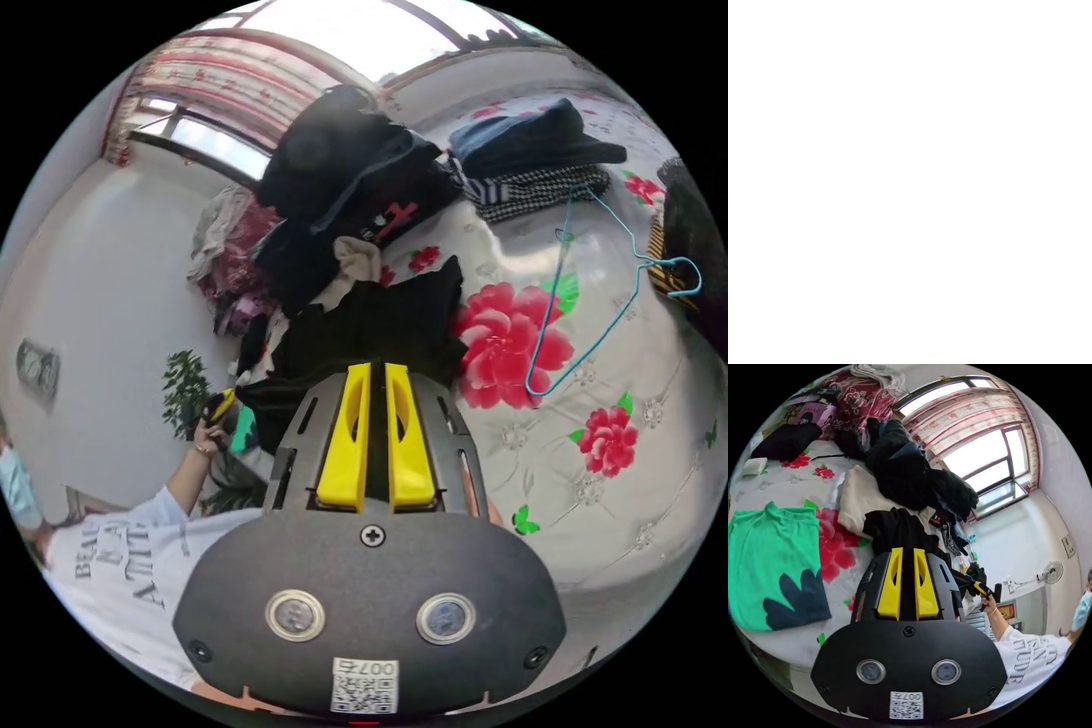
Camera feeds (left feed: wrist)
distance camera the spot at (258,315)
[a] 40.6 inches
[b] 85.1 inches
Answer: [a]
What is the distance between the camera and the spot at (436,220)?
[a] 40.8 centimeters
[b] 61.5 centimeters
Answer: [a]
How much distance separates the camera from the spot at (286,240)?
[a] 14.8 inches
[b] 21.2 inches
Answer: [b]
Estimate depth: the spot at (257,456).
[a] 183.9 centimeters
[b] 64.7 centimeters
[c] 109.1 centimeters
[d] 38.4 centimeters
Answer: [b]
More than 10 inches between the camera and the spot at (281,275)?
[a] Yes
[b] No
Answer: [a]
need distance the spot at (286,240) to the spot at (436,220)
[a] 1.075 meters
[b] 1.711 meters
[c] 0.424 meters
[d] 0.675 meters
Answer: [c]
